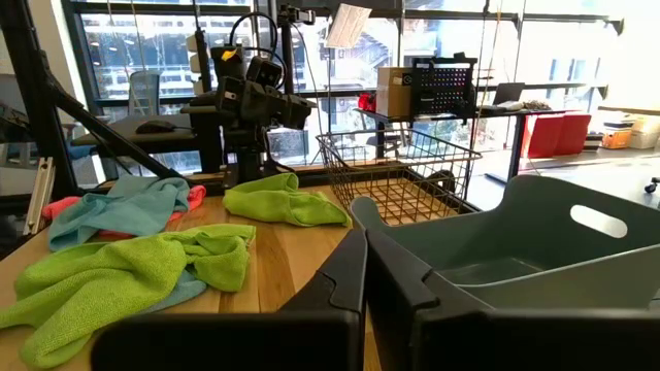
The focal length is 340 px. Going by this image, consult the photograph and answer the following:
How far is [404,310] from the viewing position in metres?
0.07

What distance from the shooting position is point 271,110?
1.746ft

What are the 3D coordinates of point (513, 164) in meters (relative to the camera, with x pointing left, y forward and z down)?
(-1.745, 3.287, -0.214)

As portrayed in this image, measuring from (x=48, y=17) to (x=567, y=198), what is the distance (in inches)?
159.35

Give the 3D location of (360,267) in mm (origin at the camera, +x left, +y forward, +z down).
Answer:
(-6, 76, 19)

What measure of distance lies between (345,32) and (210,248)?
3130mm

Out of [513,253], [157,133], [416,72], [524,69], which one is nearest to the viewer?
[513,253]

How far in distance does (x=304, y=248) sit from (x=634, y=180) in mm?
4116

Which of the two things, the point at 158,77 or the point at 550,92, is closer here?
the point at 158,77

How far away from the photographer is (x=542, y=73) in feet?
13.39

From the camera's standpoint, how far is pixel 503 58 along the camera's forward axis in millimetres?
3880

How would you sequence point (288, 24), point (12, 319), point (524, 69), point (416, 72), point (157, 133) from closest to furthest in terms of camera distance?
1. point (12, 319)
2. point (157, 133)
3. point (288, 24)
4. point (416, 72)
5. point (524, 69)

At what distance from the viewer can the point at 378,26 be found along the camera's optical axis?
3.56m

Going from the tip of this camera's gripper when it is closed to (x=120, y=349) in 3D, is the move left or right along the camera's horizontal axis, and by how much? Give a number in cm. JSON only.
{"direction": "left", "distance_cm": 3.3}

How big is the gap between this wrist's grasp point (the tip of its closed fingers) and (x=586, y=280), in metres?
0.21

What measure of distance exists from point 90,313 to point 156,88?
113.46 inches

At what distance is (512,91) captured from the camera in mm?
2939

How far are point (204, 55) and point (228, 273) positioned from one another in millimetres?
2071

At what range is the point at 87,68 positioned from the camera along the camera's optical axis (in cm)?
326.9

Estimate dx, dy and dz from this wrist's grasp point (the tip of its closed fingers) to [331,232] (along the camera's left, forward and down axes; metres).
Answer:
(0.018, 0.443, 0.058)

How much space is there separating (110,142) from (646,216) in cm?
83.1

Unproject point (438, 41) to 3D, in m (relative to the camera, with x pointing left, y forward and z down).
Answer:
(-1.127, 3.661, -1.588)

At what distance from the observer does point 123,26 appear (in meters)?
3.26

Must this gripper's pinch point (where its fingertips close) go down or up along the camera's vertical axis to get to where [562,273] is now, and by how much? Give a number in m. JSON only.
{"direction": "down", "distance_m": 0.039}

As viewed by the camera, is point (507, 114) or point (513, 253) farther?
point (507, 114)

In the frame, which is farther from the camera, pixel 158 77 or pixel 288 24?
pixel 158 77

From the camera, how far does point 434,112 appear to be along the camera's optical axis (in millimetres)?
2410
